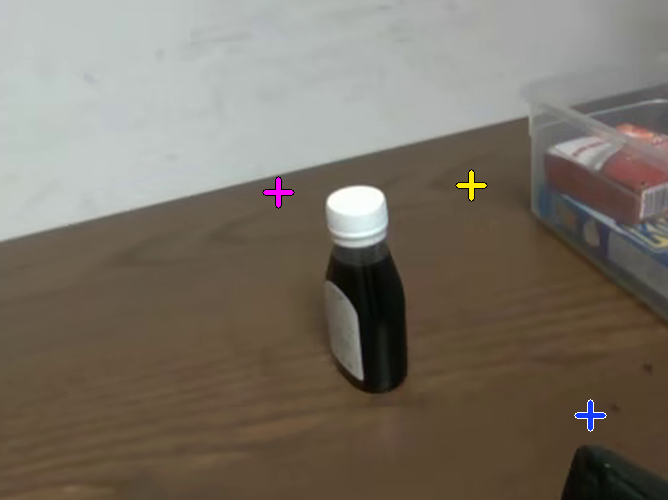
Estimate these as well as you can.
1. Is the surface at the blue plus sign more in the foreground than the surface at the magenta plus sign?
yes
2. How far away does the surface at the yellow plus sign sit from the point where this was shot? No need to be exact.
From where the picture was taken, the surface at the yellow plus sign is about 22 inches away.
